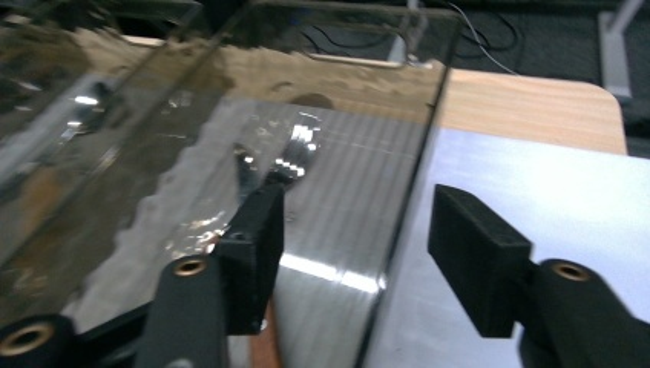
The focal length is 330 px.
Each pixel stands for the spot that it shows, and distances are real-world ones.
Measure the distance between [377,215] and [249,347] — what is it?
0.108 meters

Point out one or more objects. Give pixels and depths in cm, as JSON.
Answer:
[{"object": "wooden board", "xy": [529, 108], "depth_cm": 26.2}]

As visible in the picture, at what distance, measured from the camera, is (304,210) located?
0.224m

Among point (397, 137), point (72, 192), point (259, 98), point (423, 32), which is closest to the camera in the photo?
point (72, 192)

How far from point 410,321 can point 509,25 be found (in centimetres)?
157.8

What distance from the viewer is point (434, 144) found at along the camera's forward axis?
0.776 feet

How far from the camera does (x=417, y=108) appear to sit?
25.9 cm

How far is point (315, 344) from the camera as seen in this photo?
17.7 cm

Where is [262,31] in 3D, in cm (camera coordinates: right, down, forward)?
(-4.9, -12.0, 26.1)

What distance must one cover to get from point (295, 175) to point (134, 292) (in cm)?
12.7

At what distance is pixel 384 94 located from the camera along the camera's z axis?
10.39 inches

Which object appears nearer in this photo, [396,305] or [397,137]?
[396,305]

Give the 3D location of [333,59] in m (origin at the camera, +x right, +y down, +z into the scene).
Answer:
(0.007, -0.098, 0.261)

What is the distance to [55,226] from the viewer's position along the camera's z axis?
0.154m

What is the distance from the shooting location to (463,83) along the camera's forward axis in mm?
285

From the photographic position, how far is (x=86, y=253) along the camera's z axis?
0.175 metres

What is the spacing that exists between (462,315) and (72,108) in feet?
1.245

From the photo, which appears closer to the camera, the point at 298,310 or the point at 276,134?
the point at 298,310
